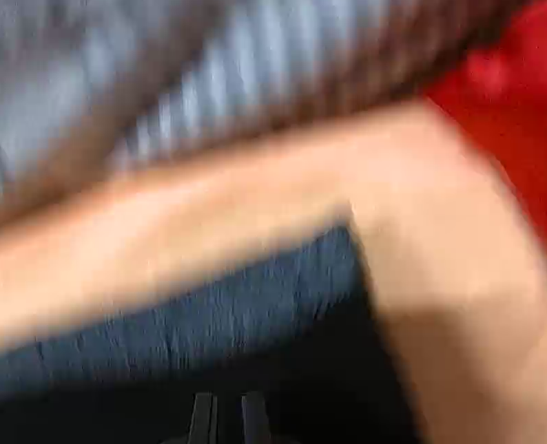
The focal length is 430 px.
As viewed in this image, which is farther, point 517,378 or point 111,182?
point 111,182

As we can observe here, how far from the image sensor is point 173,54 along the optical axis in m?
0.17

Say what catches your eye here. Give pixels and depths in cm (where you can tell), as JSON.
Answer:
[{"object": "peach cloth", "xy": [477, 325], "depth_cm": 17.7}, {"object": "pants", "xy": [98, 429]}, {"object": "patterned band", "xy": [202, 305]}]

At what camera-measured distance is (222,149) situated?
0.23m

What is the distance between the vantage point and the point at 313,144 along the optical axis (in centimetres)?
22.5

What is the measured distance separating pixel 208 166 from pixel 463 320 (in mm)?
153

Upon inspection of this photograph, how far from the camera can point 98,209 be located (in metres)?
0.24

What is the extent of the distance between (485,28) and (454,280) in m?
0.12

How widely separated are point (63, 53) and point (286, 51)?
92 mm

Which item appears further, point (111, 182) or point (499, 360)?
point (111, 182)

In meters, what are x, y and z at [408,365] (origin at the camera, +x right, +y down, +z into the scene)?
(0.062, 0.062, 0.177)

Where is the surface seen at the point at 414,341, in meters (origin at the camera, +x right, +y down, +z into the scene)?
(0.065, 0.052, 0.180)

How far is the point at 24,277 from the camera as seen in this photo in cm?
24.0

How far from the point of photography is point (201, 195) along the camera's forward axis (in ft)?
0.75

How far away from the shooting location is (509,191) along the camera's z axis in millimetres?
193

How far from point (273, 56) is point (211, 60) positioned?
0.086ft

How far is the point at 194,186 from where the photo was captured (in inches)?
9.09
